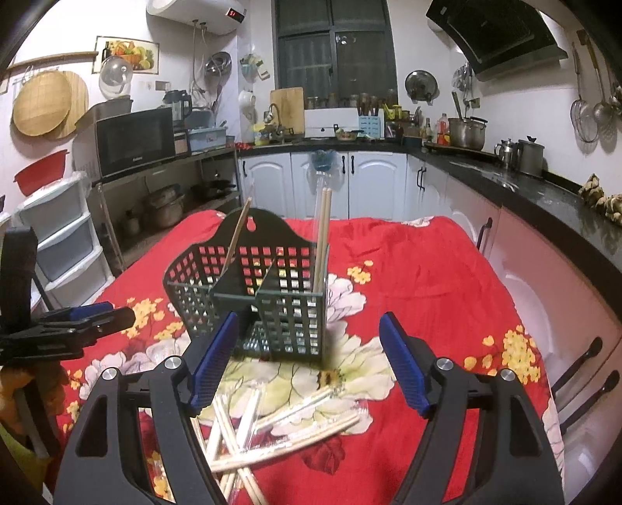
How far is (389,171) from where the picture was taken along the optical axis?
1.497 metres

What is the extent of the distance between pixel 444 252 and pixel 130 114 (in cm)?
121.7

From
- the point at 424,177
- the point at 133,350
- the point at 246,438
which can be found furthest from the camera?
the point at 424,177

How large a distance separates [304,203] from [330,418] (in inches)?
65.78

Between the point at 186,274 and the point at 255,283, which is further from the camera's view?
the point at 255,283

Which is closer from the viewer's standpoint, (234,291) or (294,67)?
(234,291)

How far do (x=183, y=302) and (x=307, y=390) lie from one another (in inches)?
6.47

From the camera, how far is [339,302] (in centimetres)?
33.8

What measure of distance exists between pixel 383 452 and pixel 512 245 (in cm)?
42.1

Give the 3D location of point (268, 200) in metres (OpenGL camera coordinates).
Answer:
(-0.320, 0.425, -1.809)

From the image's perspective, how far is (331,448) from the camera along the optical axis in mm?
161

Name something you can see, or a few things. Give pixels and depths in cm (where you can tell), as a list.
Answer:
- microwave (136, 139): 74.2 cm
- black counter (524, 186)

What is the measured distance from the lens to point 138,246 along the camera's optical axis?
960 millimetres

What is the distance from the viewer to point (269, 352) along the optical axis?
0.252m

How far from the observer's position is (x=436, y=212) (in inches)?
34.45

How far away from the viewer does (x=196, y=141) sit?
1.277 m

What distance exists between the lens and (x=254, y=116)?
1.963 m

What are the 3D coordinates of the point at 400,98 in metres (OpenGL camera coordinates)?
(0.801, 1.366, -1.646)
